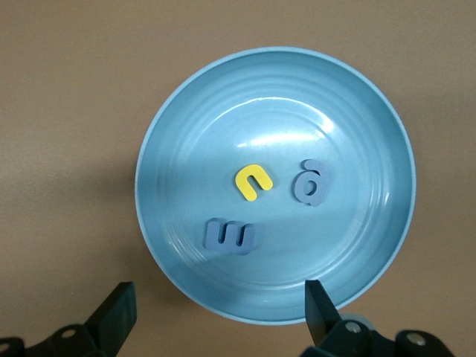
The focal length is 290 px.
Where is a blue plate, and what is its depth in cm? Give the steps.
Position in the image: (290, 111)
Edge pixels: (142, 232), (408, 138)
Apparent size = √((408 - 142)² + (232 - 138)²) = 282 px
Actual size ≈ 19.4 cm
Distance from the camera = focal length · actual size / apparent size = 290 · 19.4 / 282 = 20.0 cm
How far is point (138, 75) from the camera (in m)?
0.213
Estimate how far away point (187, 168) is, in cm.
21.5
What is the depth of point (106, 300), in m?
0.127
